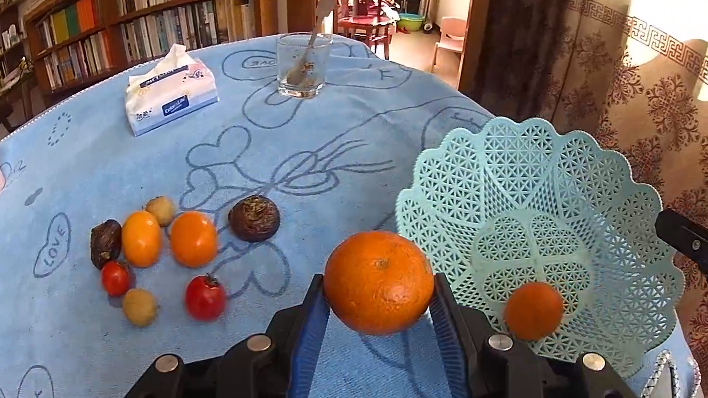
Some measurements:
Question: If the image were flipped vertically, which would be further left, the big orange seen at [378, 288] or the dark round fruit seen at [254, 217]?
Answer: The dark round fruit

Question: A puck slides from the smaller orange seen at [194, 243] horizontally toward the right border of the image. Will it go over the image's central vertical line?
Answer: Yes

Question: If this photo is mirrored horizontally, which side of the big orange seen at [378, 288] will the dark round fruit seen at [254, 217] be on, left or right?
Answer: Right

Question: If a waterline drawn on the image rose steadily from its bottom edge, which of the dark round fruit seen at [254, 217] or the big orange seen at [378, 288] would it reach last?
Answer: The dark round fruit

